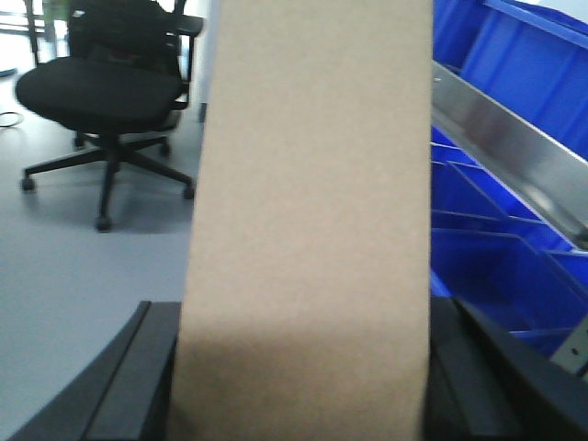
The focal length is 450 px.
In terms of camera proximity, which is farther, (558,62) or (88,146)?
(88,146)

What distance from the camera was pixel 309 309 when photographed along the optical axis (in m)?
0.082

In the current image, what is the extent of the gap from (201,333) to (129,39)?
188.4 centimetres

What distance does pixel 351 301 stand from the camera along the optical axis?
0.272 ft

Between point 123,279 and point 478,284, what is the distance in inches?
41.35

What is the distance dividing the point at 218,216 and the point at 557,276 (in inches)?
47.73

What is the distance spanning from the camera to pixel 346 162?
88mm

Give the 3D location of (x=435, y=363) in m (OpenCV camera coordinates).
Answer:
(0.027, 0.030, 0.084)

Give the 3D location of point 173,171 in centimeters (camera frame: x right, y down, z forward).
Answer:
(-47.9, -13.3, 182.2)

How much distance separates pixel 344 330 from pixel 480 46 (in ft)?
2.859

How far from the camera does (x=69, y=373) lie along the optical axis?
44.74 inches

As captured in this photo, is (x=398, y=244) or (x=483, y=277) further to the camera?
(x=483, y=277)

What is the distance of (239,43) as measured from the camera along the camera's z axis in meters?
0.094

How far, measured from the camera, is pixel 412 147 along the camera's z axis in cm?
8.9

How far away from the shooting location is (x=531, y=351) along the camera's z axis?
0.083 m

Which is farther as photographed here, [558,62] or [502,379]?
[558,62]

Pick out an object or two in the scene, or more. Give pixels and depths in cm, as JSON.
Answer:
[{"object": "plain tan cardboard box", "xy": [311, 211], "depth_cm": 8.6}]

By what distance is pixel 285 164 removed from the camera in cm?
8.8
